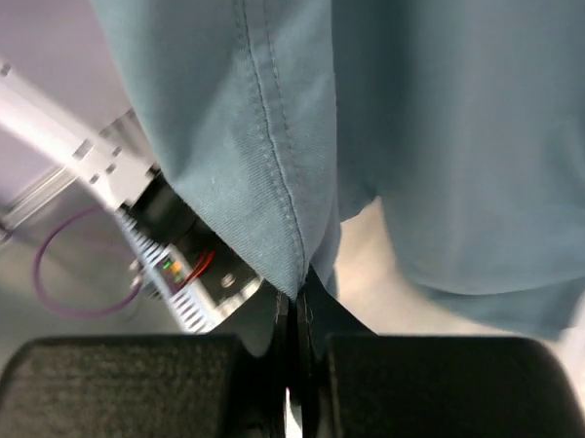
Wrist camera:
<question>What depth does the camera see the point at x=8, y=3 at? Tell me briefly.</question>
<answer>The z-distance from the camera to the point at x=8, y=3 is 19.0 in.</answer>
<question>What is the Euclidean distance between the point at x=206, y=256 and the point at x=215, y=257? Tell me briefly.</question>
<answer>The point at x=206, y=256 and the point at x=215, y=257 are 0.6 in apart.</answer>
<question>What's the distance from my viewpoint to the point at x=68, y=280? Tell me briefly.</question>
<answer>From where the picture was taken, the point at x=68, y=280 is about 22.3 in away.</answer>
